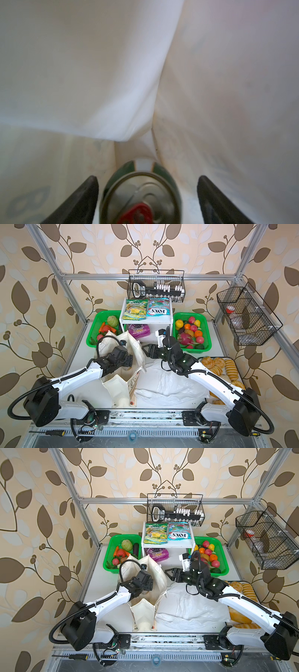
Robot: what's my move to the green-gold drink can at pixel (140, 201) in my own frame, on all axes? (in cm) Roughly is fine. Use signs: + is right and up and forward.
[-1, +0, -1]
